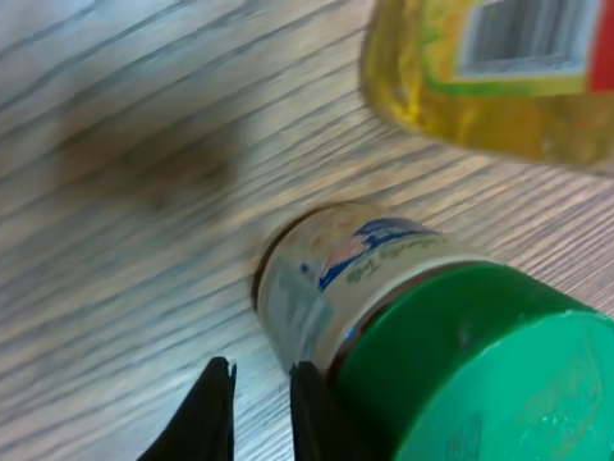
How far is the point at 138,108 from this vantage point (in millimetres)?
115

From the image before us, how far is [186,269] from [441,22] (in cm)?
10.3

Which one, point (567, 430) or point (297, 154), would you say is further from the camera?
point (297, 154)

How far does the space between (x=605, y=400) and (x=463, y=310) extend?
0.038m

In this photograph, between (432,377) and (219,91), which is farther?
(219,91)

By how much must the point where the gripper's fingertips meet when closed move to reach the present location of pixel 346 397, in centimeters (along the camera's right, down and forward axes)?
(1.6, 0.2, -0.4)

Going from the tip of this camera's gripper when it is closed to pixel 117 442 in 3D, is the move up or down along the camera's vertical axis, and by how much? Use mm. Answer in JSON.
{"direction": "down", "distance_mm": 42}

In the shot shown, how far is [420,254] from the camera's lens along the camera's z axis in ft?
0.347

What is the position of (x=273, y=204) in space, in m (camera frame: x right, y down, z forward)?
(-0.012, -0.009, 0.140)

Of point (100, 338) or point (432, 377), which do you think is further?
point (100, 338)

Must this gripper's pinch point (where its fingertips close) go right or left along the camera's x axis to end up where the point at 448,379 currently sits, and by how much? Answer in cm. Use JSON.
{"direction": "right", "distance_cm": 3.3}

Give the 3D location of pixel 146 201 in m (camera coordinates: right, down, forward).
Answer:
(-0.049, -0.009, 0.123)

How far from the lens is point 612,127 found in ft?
0.262

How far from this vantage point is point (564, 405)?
88 mm

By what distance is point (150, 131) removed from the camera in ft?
0.387

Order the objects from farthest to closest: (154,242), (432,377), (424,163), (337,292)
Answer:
(424,163), (154,242), (337,292), (432,377)

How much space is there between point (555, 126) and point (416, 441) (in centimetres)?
6.7

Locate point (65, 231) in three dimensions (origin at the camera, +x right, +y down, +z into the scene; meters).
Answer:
(-0.071, 0.000, 0.117)

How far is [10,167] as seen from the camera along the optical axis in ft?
0.349

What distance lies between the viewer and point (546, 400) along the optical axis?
0.282ft

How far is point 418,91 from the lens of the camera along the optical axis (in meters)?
0.119

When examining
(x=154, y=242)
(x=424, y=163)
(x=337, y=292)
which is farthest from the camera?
(x=424, y=163)

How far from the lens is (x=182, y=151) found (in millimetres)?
123

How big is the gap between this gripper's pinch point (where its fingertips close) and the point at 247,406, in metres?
0.076

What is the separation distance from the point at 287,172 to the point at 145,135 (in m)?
0.046

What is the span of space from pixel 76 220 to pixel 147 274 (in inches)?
1.07

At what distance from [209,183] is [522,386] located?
9.7 cm
